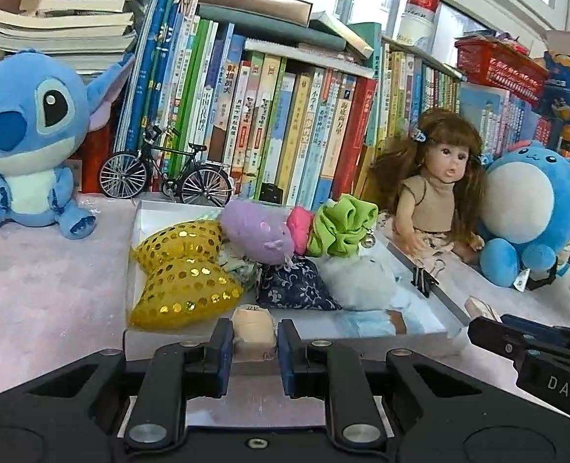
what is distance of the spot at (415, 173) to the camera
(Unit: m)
0.522 metres

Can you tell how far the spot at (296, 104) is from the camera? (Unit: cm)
53.6 centimetres

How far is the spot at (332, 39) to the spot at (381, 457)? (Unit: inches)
21.1 inches

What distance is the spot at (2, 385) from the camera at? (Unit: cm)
15.6 centimetres

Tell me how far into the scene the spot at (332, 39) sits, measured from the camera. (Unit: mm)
481 millimetres

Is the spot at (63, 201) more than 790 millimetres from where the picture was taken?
No

